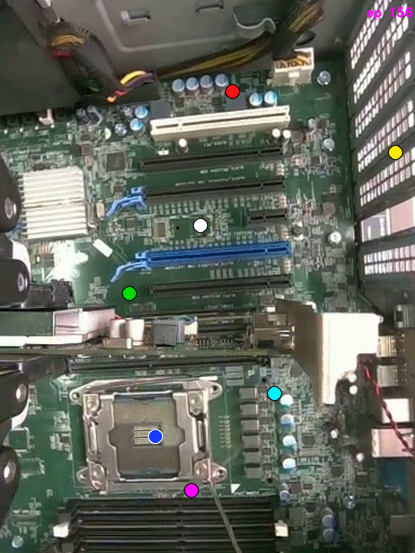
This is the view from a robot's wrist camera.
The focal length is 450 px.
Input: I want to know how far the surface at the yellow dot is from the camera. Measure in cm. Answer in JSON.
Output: {"value_cm": 21.5}
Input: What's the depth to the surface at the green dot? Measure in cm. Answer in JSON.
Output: {"value_cm": 29.2}
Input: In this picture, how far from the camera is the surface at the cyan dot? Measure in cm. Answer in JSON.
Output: {"value_cm": 28.6}
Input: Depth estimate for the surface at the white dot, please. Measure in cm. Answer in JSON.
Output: {"value_cm": 29.1}
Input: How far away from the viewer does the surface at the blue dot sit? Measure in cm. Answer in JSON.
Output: {"value_cm": 28.7}
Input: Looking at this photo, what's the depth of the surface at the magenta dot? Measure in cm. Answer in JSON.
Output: {"value_cm": 28.8}
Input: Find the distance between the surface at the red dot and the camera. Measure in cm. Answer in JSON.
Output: {"value_cm": 29.1}
